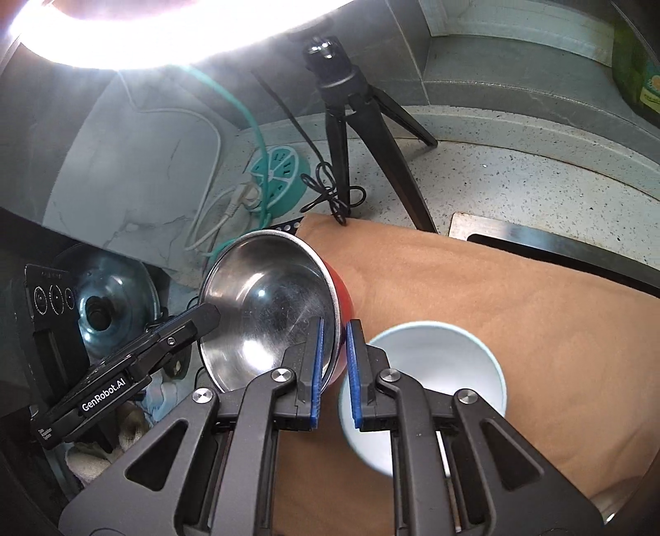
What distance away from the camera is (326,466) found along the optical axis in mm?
195

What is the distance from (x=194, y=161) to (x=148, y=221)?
128 millimetres

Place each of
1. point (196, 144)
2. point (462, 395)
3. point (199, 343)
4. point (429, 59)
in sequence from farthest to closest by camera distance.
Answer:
point (196, 144)
point (429, 59)
point (199, 343)
point (462, 395)

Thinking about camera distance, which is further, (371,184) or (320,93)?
(371,184)

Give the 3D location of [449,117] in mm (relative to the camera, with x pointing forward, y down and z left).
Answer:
(221, -157, -127)

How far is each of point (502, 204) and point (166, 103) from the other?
0.493 metres

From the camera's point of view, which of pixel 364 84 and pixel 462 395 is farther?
pixel 364 84

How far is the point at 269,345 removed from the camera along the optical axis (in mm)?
166

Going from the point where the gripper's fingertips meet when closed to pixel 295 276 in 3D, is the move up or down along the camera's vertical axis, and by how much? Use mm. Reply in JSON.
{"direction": "up", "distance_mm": 27}

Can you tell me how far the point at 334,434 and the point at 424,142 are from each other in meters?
0.324

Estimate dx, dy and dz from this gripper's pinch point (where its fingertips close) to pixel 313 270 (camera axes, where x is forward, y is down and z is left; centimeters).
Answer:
(3.4, -3.1, 1.3)

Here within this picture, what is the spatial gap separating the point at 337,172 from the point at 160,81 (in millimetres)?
355

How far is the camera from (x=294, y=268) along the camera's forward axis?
17.2cm

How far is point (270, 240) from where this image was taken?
6.38 inches

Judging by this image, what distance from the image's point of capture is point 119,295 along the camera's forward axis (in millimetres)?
402

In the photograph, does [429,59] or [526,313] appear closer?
[526,313]

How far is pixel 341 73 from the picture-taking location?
122 millimetres

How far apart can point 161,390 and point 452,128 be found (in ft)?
2.146

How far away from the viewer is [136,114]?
253 millimetres

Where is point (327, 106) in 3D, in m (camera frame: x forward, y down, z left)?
(0.149, -0.105, 0.003)

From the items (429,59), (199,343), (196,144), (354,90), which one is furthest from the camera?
(196,144)

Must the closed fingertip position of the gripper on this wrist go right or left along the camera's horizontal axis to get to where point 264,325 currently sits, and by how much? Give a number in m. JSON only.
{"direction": "left", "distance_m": 0.048}

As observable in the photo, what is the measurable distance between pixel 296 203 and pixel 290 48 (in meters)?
0.211

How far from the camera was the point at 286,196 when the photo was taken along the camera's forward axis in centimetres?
33.4

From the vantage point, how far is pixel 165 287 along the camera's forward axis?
0.495 metres

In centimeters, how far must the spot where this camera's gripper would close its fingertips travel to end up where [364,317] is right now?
9.9

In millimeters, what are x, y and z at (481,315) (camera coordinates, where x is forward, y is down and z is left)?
(174, 42, -119)
